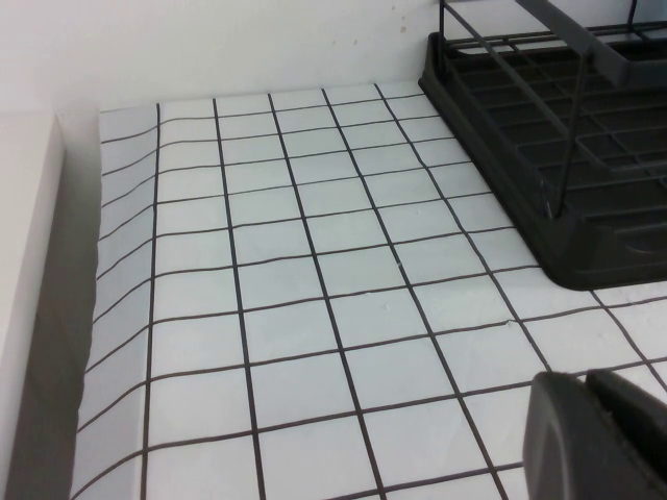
<question>From this vantage point, how far off is the spot at pixel x=456, y=61? Answer in a sentence.</question>
<answer>It's roughly 58.7 cm from the lens.</answer>
<question>Camera distance of the spot at pixel x=59, y=143? Tell me briefly.</question>
<answer>56.4 cm, roughly.</answer>
<question>Please report the distance between the lens and the spot at pixel x=375, y=72. Answer in a sentence.</question>
<answer>I'd say 60.1 cm.</answer>
<question>So how far away from us is the spot at pixel x=324, y=327 in this picture? Tell me briefly.</question>
<answer>Estimated at 34.6 cm.</answer>
<question>Is it more than 90 cm from the camera to the spot at pixel x=41, y=156? (Y/N)</question>
<answer>N.</answer>
<question>Guess how far the spot at pixel x=35, y=110 is from the lens. Tell me briefly.</question>
<answer>Estimated at 56.9 cm.</answer>
<question>Please compute the straight-line distance between the spot at pixel x=41, y=156 and the spot at pixel x=59, y=143. Tell me briefly.</question>
<answer>Straight line: 5.4 cm.</answer>
<question>how far away is the spot at pixel x=324, y=327 from the spot at pixel x=375, y=72
Tell me briefly.</question>
<answer>Approximately 33.5 cm.</answer>
